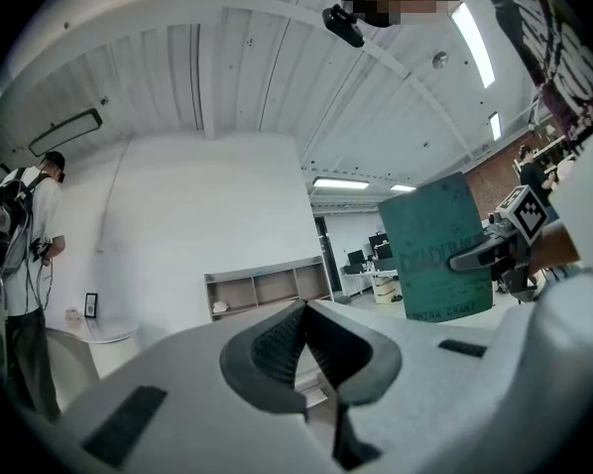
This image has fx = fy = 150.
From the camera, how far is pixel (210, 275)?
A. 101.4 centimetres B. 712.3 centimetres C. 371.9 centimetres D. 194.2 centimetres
A. 101.4 centimetres
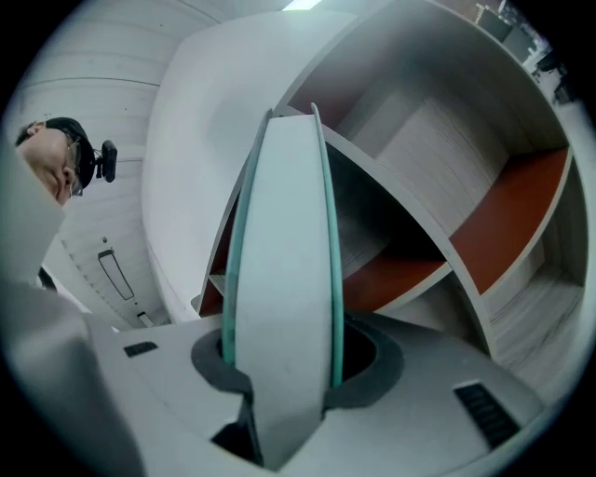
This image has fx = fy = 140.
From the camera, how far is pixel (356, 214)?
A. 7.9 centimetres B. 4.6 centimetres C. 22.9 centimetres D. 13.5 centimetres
C. 22.9 centimetres
